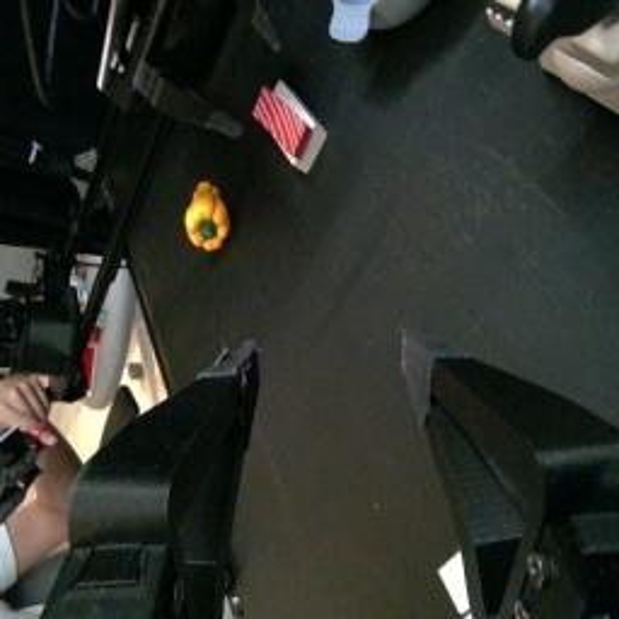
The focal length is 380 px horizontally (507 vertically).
the spot at [542, 247] distance to camera (mm) = 253
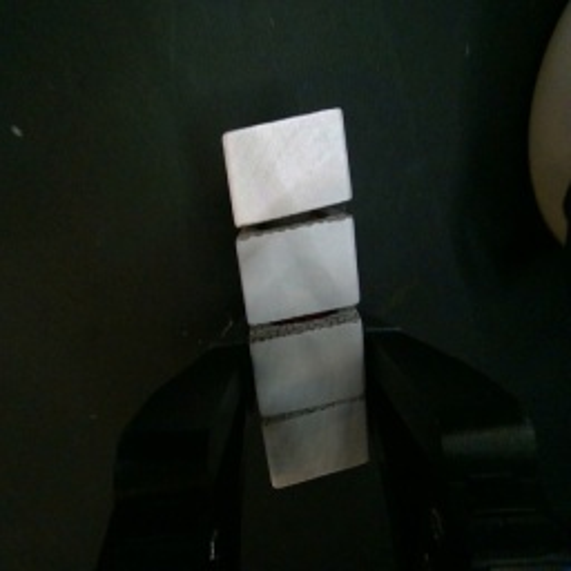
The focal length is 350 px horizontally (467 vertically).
the spot at [462, 451] distance to camera (mm) = 70
